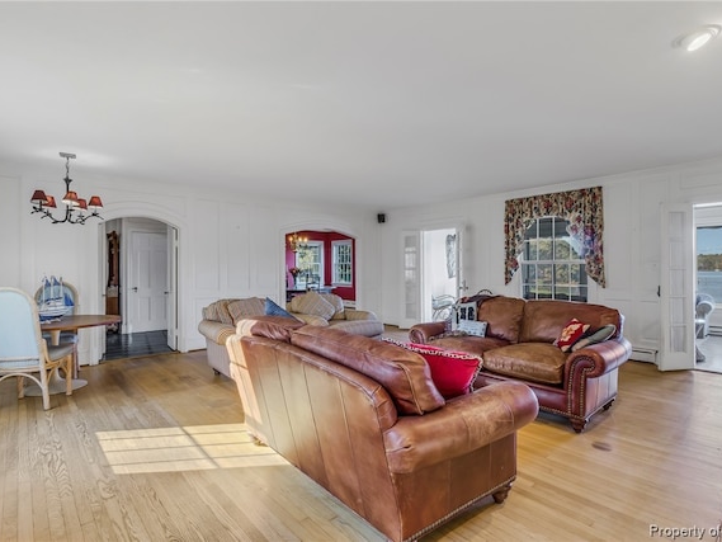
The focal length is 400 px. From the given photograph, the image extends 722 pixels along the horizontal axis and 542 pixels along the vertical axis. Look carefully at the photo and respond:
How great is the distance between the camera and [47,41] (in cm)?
232

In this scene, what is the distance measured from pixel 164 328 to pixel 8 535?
692 centimetres

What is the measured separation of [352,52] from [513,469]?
102 inches

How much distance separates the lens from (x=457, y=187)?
636 cm

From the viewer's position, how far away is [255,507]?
2.19 meters

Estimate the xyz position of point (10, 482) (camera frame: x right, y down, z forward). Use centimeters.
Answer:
(-210, 127, 245)

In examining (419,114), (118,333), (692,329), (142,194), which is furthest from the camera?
(118,333)

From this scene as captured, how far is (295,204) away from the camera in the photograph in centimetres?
749

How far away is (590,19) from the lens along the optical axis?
2.05 metres

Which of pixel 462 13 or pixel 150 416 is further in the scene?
pixel 150 416

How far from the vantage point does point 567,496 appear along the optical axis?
7.32 feet

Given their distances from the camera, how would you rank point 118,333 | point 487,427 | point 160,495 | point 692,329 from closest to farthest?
1. point 487,427
2. point 160,495
3. point 692,329
4. point 118,333

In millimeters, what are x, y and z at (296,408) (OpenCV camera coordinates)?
(-362, 769, 2247)

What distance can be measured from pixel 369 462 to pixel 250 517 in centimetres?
84

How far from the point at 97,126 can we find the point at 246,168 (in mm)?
1757

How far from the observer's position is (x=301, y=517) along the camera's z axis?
2.10 meters

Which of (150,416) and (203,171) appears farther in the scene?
(203,171)

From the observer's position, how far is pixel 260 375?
2569 mm

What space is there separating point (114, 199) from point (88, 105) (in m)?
2.83

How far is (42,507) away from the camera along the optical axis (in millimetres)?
2211

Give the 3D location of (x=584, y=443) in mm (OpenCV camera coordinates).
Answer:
(1653, 1277, 2905)

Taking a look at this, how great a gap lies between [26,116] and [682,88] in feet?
17.0

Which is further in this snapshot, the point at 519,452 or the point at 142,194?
the point at 142,194
